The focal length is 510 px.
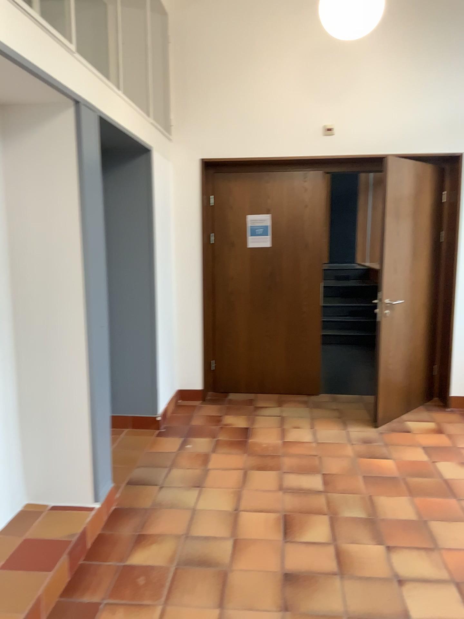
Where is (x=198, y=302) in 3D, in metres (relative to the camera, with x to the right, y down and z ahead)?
(-0.30, 0.00, 4.77)

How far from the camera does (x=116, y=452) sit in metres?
3.58

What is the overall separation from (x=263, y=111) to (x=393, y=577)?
3.59 meters

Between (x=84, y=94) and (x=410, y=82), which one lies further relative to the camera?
(x=410, y=82)

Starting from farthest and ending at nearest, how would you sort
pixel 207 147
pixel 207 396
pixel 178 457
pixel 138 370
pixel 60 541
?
pixel 207 396
pixel 207 147
pixel 138 370
pixel 178 457
pixel 60 541

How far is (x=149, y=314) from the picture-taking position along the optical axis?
13.2 feet

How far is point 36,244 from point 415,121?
328 centimetres

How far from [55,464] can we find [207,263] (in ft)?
8.39

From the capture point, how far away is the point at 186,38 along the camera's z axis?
438 centimetres

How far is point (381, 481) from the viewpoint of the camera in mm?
3193

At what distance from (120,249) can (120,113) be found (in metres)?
1.22

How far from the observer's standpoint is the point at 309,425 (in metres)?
4.14

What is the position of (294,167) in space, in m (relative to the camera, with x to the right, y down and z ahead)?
(0.58, -1.24, 4.68)

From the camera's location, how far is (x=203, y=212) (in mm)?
4762

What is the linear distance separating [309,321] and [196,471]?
2.02 meters

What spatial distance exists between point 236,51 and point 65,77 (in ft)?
8.24

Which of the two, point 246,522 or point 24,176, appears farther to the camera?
point 246,522

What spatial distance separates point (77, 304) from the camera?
2588 millimetres

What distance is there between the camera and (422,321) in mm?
4438

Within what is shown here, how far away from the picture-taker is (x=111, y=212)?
3910mm

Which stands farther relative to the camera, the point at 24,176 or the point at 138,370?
the point at 138,370

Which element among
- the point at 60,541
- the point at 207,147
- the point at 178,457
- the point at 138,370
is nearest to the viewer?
the point at 60,541

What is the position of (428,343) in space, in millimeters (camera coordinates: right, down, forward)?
(1730, 357, 4520)
